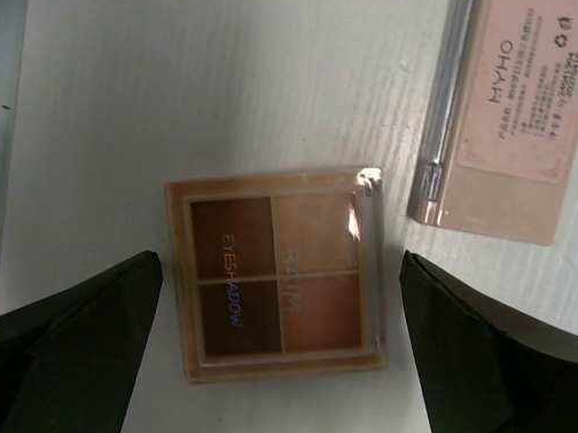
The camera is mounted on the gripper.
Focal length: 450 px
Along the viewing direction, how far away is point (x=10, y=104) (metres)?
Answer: 0.145 m, roughly.
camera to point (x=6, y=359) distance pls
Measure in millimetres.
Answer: It's roughly 72 mm from the lens.
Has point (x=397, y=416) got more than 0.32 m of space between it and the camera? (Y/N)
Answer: N.
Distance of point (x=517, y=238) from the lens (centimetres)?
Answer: It's about 14.4 cm away.
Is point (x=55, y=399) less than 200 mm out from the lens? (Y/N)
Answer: Y.
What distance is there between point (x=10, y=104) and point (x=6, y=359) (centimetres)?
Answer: Best guess: 10.4 cm.
